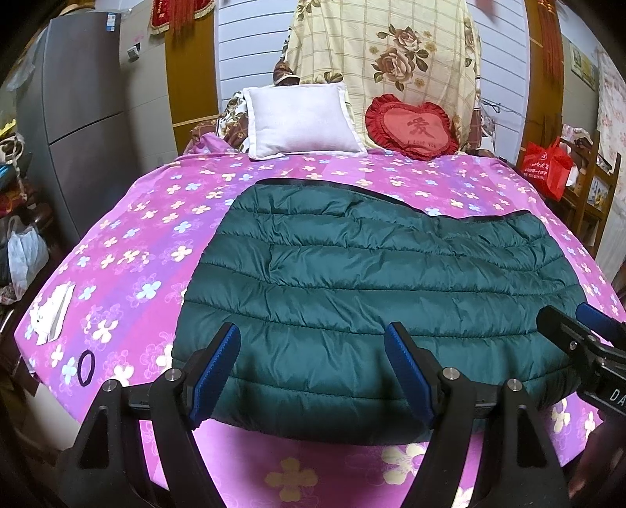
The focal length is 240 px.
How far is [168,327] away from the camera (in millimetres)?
247

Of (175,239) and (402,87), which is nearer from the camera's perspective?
(175,239)

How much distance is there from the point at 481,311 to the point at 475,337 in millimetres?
21

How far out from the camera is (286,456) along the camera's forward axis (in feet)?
0.499

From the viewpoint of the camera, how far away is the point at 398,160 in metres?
0.866

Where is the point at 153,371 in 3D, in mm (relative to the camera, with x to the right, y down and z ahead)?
(-174, 119, 200)

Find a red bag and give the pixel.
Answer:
[548,163]

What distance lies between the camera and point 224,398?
13.8cm

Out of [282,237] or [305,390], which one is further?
[282,237]

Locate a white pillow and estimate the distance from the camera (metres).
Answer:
(301, 117), 0.749 metres

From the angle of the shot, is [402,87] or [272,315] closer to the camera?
[272,315]

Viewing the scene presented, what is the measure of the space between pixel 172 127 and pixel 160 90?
288 millimetres

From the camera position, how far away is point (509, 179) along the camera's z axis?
0.668 metres

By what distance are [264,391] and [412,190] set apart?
1.822ft

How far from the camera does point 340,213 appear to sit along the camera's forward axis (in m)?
0.239

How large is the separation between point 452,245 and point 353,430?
19.0cm

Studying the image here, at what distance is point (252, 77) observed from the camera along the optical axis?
956 mm

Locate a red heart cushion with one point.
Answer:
(415, 128)

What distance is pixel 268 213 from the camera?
25.6 cm

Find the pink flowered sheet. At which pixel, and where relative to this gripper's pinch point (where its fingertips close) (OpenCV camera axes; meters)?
[129, 249], offset (-0.357, -0.058, 0.238)

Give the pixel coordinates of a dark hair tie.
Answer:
(86,367)

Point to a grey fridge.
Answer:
(78, 117)

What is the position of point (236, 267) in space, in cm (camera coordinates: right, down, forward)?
(-6.7, 0.5, 20.4)
